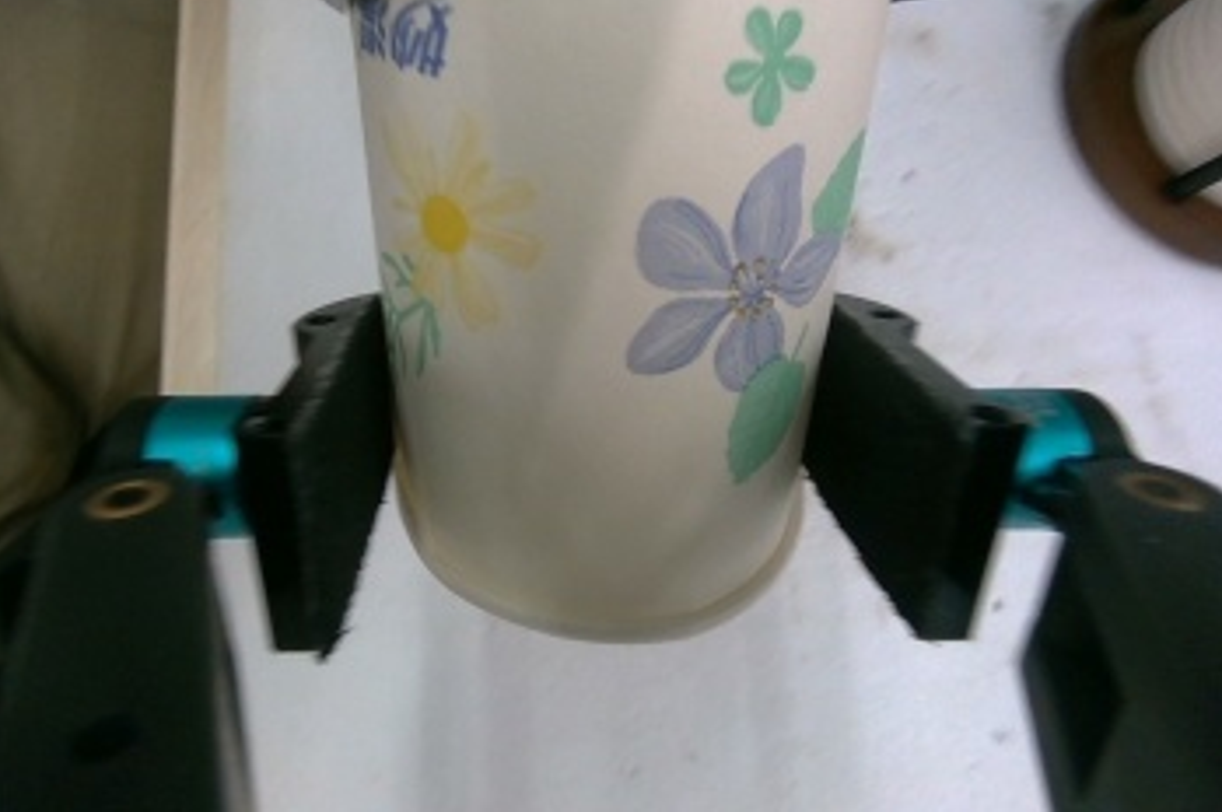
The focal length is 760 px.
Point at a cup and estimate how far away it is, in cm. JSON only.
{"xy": [614, 117], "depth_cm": 6.9}
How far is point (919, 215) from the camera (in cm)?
22.4
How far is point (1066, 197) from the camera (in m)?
0.233
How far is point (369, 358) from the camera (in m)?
0.099
